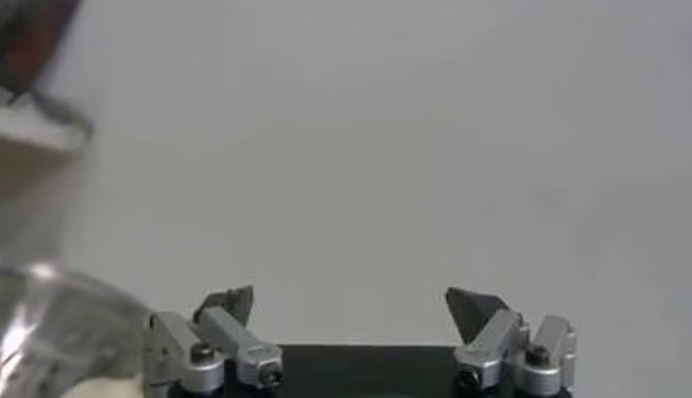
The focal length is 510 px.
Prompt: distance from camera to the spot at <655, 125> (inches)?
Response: Depth: 16.1 inches.

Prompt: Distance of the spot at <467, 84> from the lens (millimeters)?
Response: It's roughly 514 millimeters from the lens.

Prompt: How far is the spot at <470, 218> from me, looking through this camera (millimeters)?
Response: Estimated at 497 millimeters.

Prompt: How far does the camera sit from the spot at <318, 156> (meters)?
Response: Looks like 0.591 meters.

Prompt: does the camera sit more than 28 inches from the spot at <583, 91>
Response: no

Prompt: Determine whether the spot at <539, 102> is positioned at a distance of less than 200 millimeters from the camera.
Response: no

